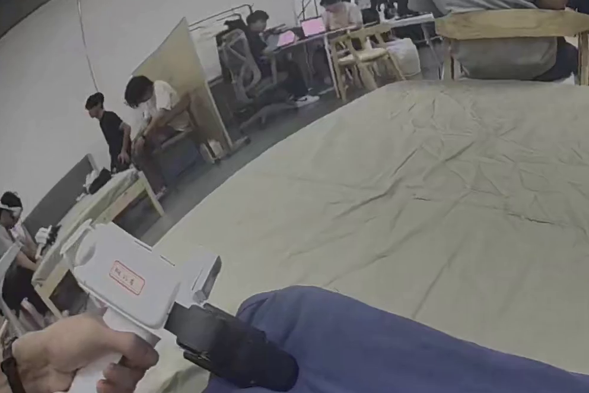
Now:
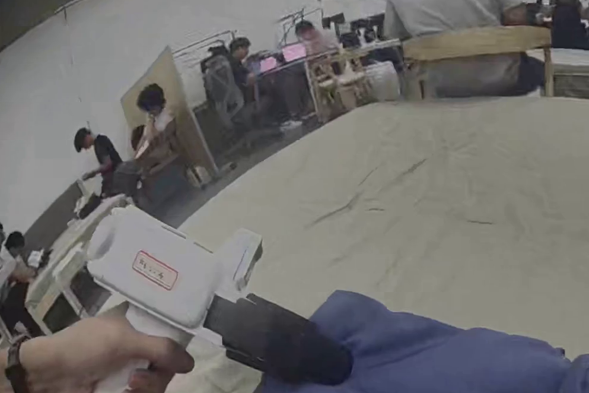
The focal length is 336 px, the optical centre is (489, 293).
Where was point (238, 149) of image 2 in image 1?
[253, 123]
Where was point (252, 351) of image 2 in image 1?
moved
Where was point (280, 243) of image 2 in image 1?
[311, 230]
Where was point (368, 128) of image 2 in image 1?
[398, 107]
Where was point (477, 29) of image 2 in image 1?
[517, 11]
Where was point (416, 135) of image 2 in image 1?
[452, 118]
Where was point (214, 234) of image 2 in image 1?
[235, 216]
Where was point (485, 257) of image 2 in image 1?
[545, 262]
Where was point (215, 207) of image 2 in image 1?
[235, 186]
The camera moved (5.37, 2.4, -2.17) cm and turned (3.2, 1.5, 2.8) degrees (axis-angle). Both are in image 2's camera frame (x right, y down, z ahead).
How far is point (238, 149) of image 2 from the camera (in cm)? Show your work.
In image 1: (253, 123)
Lens distortion: too large to triangulate
Depth by eye ≈ 272.5 cm
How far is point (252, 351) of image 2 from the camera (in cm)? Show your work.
In image 1: it moved, so can't triangulate
Depth by eye ≈ 18.8 cm
